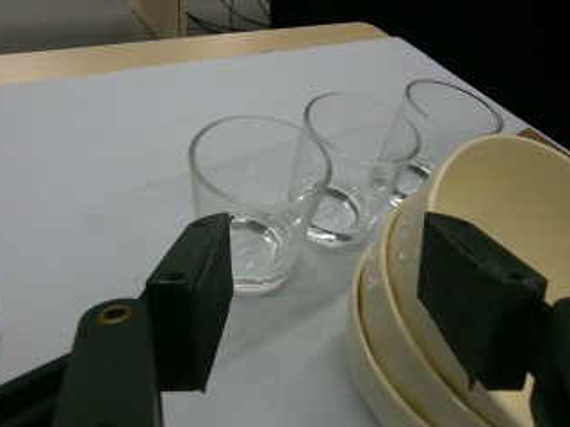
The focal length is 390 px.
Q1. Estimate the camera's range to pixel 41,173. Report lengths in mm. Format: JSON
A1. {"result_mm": 280}

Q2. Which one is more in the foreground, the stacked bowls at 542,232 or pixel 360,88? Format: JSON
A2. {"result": "stacked bowls at 542,232"}

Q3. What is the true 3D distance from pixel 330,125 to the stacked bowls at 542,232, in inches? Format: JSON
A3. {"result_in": 5.6}

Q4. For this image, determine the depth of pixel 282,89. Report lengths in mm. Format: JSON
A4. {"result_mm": 418}

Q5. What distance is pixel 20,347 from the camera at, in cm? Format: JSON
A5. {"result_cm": 19.8}

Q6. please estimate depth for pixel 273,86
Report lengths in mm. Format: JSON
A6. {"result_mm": 419}

